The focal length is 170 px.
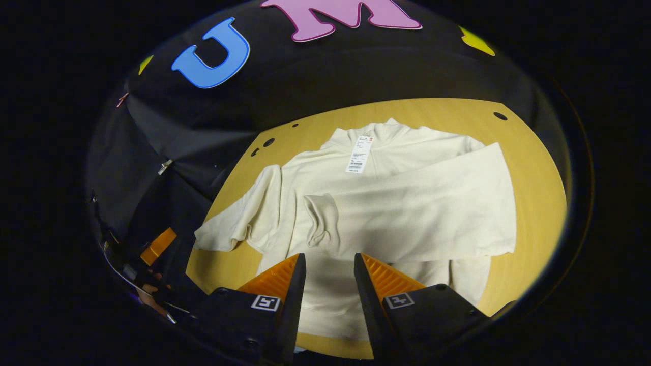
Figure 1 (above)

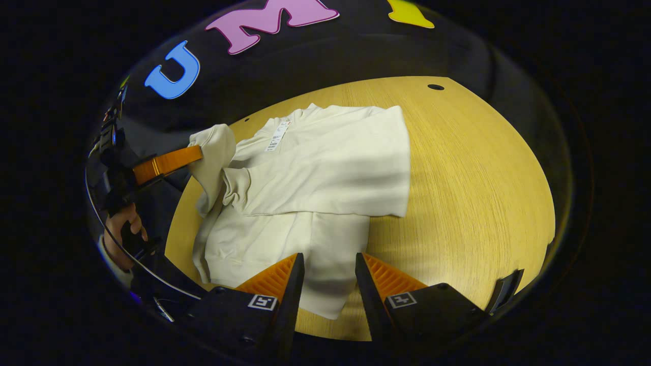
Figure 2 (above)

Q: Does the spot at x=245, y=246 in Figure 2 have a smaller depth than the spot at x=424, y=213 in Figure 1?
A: No
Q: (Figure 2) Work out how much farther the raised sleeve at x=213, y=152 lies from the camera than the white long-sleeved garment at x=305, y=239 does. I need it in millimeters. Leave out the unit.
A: 57
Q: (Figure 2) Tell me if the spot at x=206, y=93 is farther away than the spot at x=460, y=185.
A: Yes
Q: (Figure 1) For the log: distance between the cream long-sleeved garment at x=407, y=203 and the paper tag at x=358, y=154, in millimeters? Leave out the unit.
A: 168
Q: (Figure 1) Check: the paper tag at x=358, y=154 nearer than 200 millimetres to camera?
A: No
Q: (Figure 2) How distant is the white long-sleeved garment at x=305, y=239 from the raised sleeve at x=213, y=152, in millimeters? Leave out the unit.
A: 247
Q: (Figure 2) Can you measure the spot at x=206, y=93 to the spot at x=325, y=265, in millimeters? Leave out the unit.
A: 779
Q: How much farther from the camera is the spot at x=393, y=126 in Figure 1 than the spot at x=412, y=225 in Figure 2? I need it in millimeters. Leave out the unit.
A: 185
